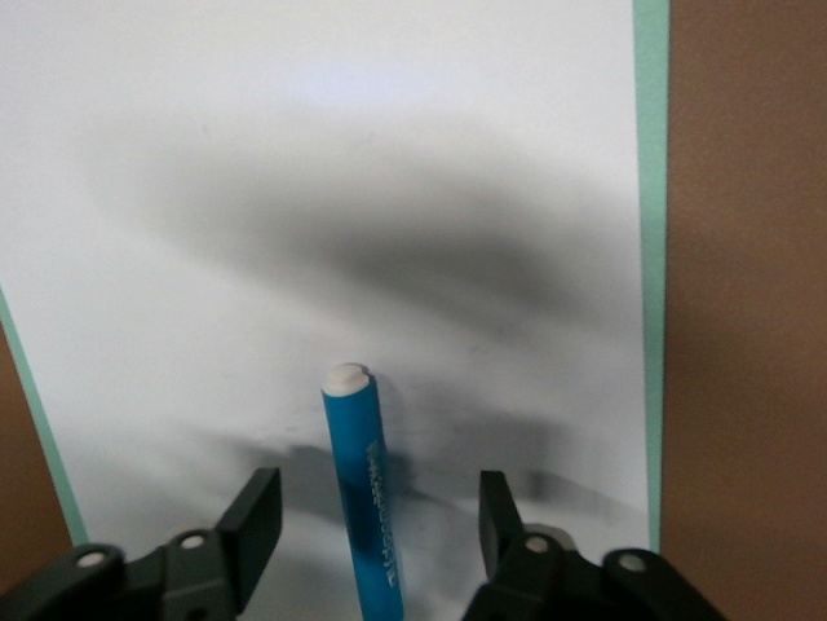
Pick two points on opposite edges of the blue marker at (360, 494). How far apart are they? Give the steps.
Physical span ≈ 1.5 cm
Endpoints: (342, 497), (388, 490)
Span in the image = sqrt((388 - 342)^2 + (497 - 490)^2) = 47 px
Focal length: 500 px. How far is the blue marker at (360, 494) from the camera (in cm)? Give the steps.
Depth = focal length * physical span / span in the image = 500 * 1.5 / 47 = 16.0 cm
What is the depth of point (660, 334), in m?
0.155
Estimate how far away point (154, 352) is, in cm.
17.2
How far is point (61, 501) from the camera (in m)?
0.193
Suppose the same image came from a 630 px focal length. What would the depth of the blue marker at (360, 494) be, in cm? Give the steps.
Depth = focal length * physical span / span in the image = 630 * 1.5 / 47 = 20.1 cm
